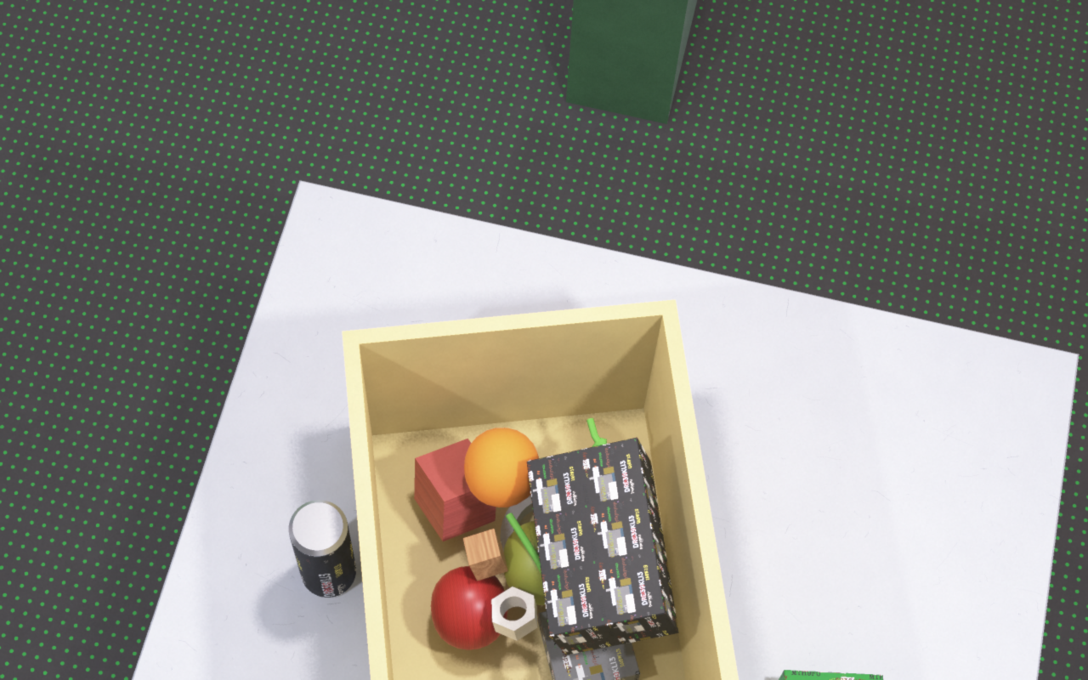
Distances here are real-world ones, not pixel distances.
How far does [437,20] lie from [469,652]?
1381 millimetres

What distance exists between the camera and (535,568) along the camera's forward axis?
1.706 m

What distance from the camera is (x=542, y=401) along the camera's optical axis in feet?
6.018

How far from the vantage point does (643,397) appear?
1.855 meters

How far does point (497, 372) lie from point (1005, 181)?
1.311m

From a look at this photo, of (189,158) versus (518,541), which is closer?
(518,541)

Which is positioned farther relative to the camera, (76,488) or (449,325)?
(76,488)

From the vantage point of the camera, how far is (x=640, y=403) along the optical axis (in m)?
1.868

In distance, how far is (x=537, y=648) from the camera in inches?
69.89

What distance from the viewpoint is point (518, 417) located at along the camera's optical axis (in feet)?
6.117

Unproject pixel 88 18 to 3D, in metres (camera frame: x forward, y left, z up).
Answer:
(2.885, 0.698, 0.494)

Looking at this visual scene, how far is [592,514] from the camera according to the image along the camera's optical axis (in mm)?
1641

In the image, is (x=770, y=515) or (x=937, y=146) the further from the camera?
(x=937, y=146)

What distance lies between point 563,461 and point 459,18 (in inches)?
54.55

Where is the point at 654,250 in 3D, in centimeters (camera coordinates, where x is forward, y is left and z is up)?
(274.5, -16.1, 13.1)

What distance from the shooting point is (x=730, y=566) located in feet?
5.964

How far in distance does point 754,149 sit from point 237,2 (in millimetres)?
827
